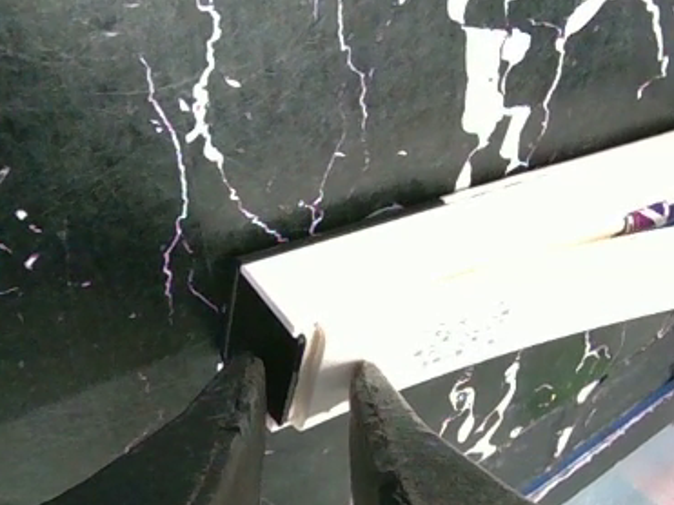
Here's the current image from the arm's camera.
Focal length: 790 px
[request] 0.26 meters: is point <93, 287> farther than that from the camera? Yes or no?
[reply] no
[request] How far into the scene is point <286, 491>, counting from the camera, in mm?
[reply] 217 millimeters
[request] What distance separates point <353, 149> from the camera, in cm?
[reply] 14.8 centimeters
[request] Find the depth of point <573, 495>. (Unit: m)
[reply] 0.425 meters
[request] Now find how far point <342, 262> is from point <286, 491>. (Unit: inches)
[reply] 3.8 inches
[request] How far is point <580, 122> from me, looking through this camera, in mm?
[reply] 192 millimeters
